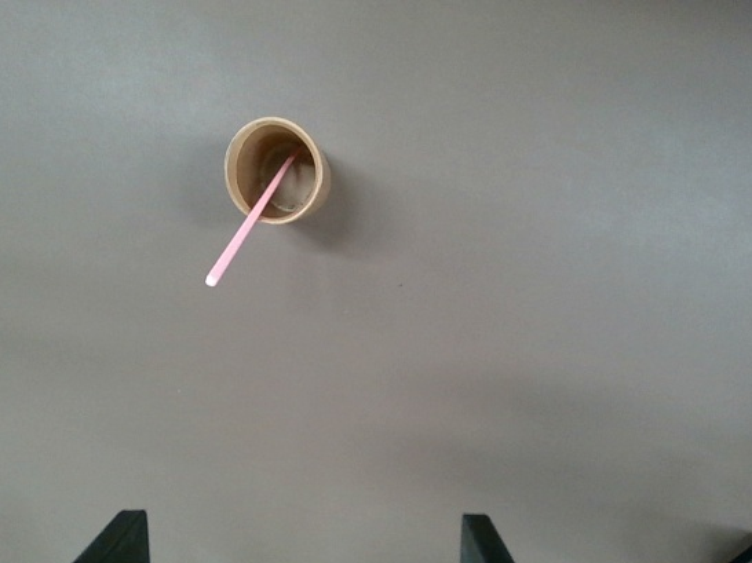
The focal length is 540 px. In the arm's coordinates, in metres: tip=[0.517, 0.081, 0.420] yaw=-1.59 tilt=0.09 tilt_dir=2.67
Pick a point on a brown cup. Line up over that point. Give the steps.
Brown cup: pixel (266, 157)
Going straight down, the gripper lands at: (346, 310)
Gap right in the picture ≈ -0.078 m
Gap up in the picture ≈ 0.159 m
Picture right, in the arm's axes = (cos(yaw), sin(yaw)) = (cos(-1.59), sin(-1.59)) = (-0.019, -1.000)
Picture up, in the arm's axes = (-sin(yaw), cos(yaw)) = (1.000, -0.019)
Move = gap right × picture right + gap up × picture up = -0.078 × (-0.019, -1.000) + 0.159 × (1.000, -0.019) = (0.160, 0.075) m
Goal = tip + move = (0.517, 0.081) + (0.160, 0.075) = (0.677, 0.156) m
Distance to move = √(0.160² + 0.075²) = 0.177 m
Lined up to begin with (within 0.02 m)? 0.177 ≥ 0.02, so no
